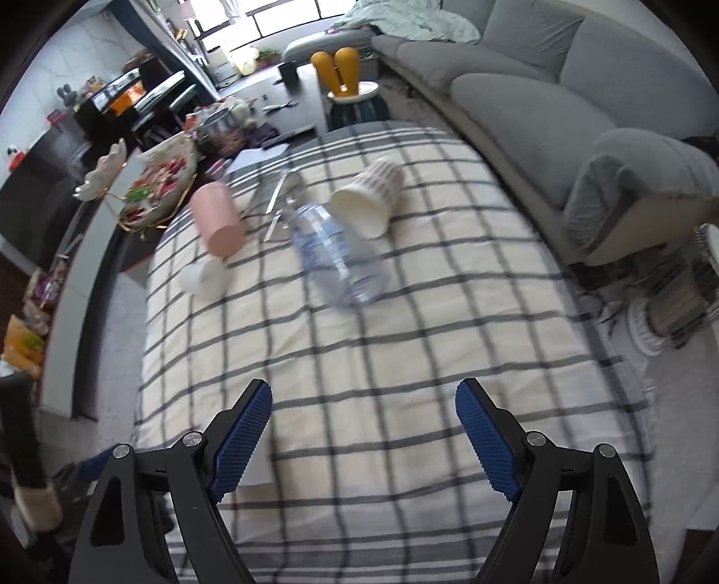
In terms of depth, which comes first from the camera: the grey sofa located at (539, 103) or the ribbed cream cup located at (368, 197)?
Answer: The ribbed cream cup is in front.
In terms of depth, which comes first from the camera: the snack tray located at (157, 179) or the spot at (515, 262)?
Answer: The spot at (515, 262) is in front.
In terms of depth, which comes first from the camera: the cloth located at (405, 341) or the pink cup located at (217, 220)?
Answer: The cloth is in front.
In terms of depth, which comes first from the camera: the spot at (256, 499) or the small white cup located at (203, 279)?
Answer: The spot at (256, 499) is in front.
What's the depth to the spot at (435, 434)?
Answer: Roughly 22.8 centimeters.
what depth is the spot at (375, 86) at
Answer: Looks like 104.5 centimeters.
